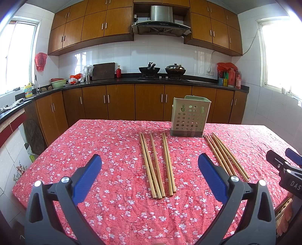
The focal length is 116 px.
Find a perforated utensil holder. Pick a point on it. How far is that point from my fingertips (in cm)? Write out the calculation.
Where the fingertips would meet: pixel (150, 153), depth: about 13.1 cm
Perforated utensil holder: pixel (189, 118), depth: about 38.5 cm
Forward = object depth - fingertip depth = 38.5 - 13.1 = 25.4 cm
Right of the fingertips: about 13.6 cm
Down from the fingertips: about -5.3 cm
Distance = sqrt(forward^2 + right^2 + down^2) = sqrt(25.4^2 + 13.6^2 + (-5.3)^2) = 29.3 cm
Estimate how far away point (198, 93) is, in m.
1.447
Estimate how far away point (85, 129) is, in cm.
43.2
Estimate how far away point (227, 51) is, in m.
1.492
